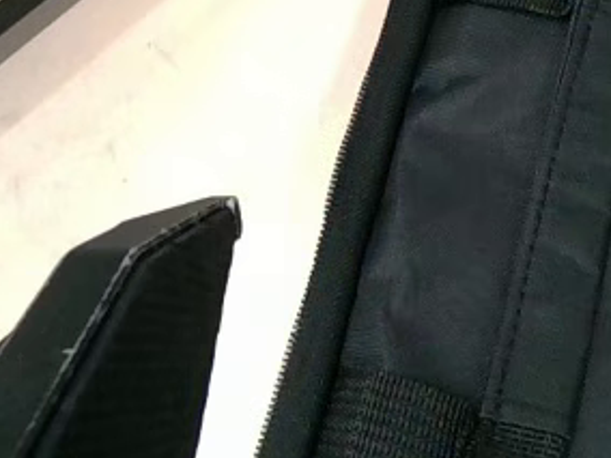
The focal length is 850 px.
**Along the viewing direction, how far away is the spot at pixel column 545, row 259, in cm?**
approx. 18.4 cm

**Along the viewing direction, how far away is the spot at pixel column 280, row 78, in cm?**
approx. 22.3 cm

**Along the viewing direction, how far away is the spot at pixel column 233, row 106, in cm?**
approx. 22.1 cm

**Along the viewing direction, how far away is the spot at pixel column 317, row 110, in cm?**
approx. 21.7 cm

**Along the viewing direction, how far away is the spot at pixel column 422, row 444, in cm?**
approx. 17.4 cm

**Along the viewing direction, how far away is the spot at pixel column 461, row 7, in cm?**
approx. 21.2 cm

